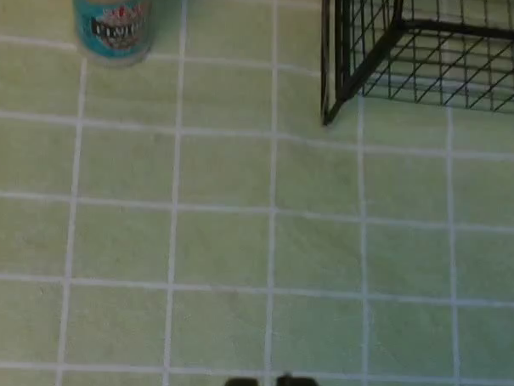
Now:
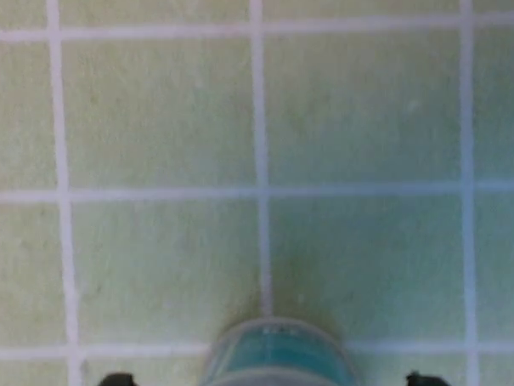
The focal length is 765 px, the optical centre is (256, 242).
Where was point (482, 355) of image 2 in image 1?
[186, 56]
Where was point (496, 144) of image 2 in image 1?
out of view
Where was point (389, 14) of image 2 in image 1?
out of view
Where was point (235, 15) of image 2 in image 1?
out of view
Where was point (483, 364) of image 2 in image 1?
[186, 60]
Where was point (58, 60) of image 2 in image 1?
out of view
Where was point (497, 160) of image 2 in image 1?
out of view
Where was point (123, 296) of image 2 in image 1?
[16, 9]
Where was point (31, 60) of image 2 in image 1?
out of view
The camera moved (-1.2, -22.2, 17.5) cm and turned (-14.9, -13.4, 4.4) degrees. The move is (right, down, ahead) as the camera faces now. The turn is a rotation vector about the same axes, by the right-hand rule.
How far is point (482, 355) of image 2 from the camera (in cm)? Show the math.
Same point in image 1: (186, 56)
Lens distortion: small
Corrected for the turn = (186, 56) rotated by (14.9, 13.4, -4.4) degrees = (345, -177)
Disparity in y = -177 − 355 = -532 px
Pixels from centre = -177 − 242 = -419 px
Depth = (focal length × move down − pixels from centre × move ahead) / disparity = (765 × (-22.2) − (-419) × 17.5) / (-532) = (-16983 − (-7332.5)) / (-532) = -9650.5 / (-532) = 18.1 cm
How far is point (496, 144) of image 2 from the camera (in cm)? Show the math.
Same point in image 1: out of view, so can't triangulate
Depth ≈ 17.9 cm
